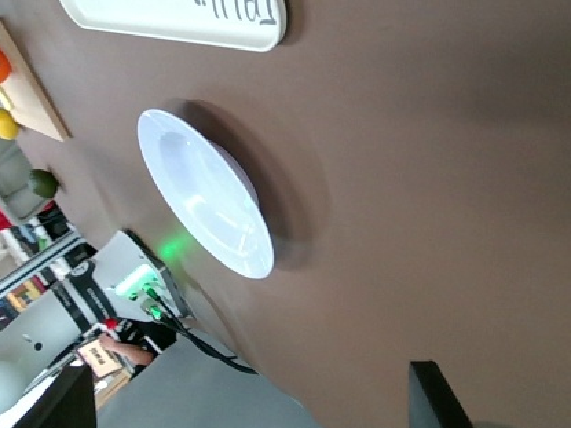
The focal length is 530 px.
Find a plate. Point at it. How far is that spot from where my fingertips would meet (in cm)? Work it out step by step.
Where the fingertips would meet: pixel (253, 369), depth: about 16.4 cm
Plate: pixel (204, 186), depth: about 62.4 cm
Forward = object depth - fingertip depth = 62.4 - 16.4 = 46.0 cm
Right of the fingertips: about -8.7 cm
Down from the fingertips: about -4.7 cm
Distance = sqrt(forward^2 + right^2 + down^2) = sqrt(46.0^2 + (-8.7)^2 + (-4.7)^2) = 47.1 cm
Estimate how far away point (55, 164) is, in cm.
127.1
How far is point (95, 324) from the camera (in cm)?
103.1
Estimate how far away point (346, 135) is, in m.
0.393
